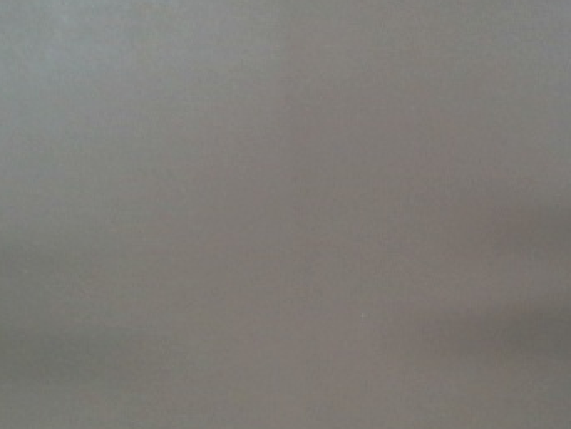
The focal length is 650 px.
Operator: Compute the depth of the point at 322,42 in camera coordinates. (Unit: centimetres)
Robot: 48.2 centimetres
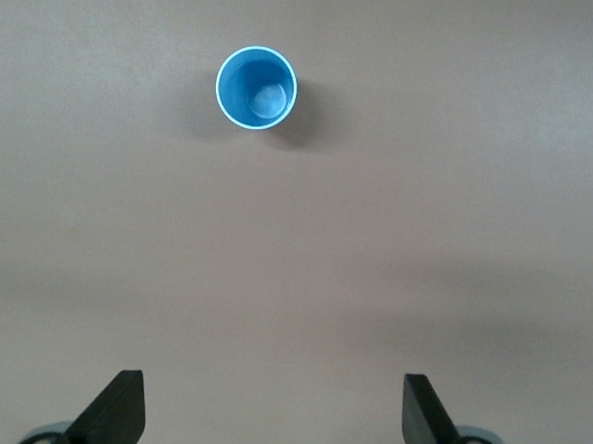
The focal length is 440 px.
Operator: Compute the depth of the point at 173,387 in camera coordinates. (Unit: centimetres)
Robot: 60.2 centimetres
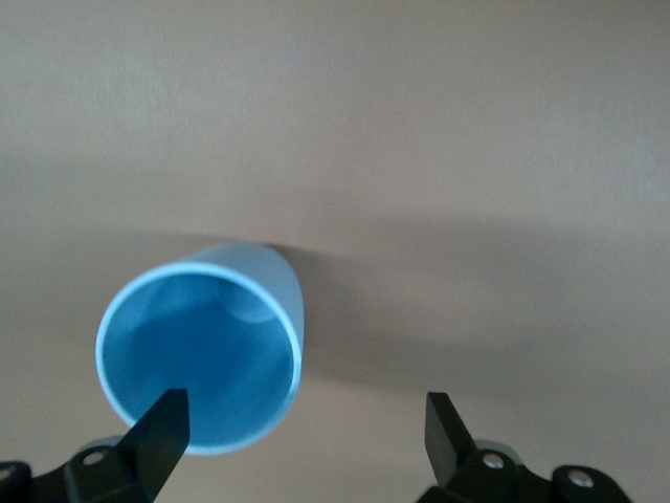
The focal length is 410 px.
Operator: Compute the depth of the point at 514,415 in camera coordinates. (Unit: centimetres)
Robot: 27.6 centimetres
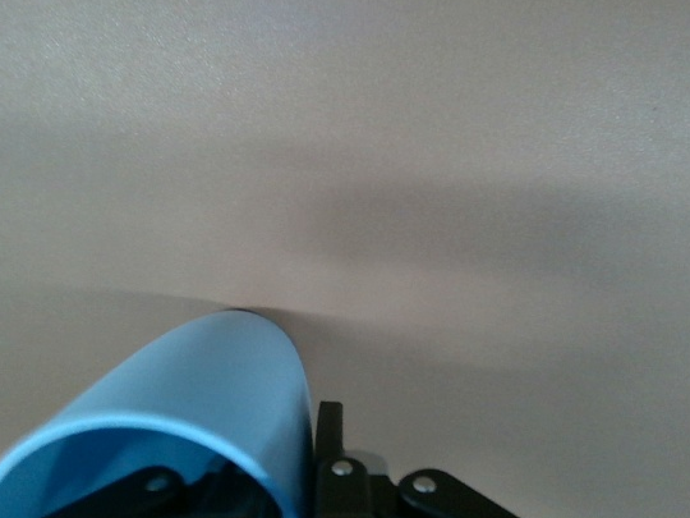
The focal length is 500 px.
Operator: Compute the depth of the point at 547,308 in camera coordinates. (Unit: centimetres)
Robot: 20.8 centimetres
